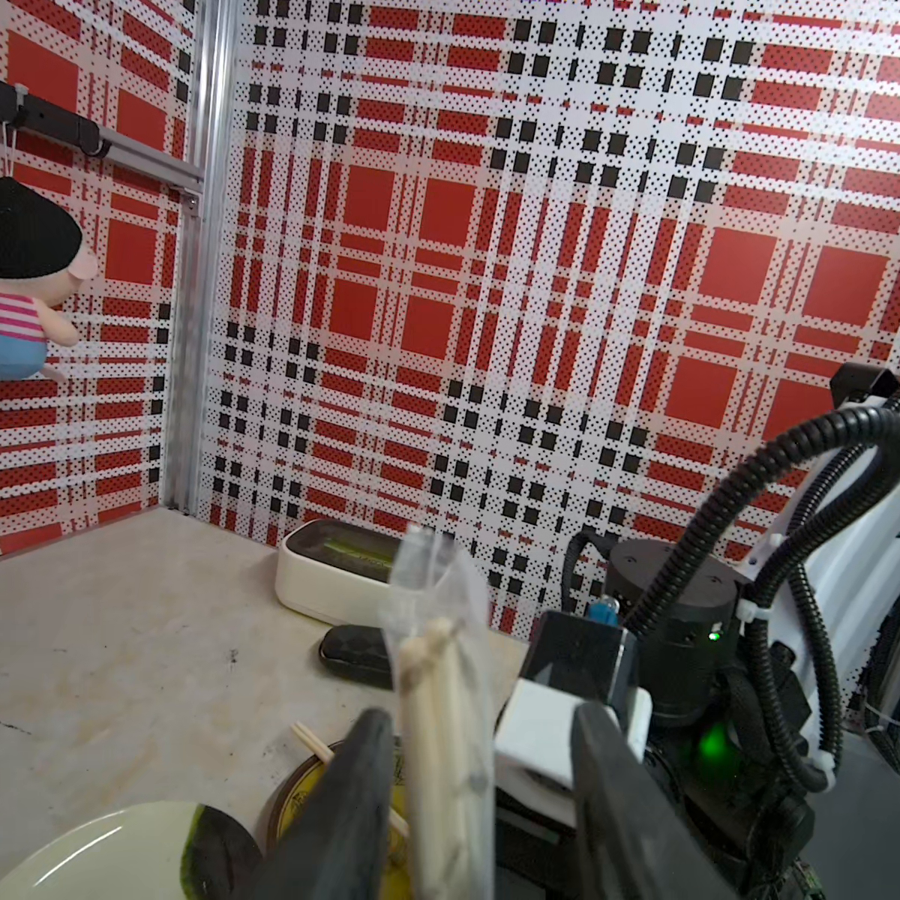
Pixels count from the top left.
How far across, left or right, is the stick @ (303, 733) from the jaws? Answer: 14.0 cm to the left
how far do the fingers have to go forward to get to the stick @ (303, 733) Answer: 20.2 cm
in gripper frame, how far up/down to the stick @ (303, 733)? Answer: 28.8 cm down
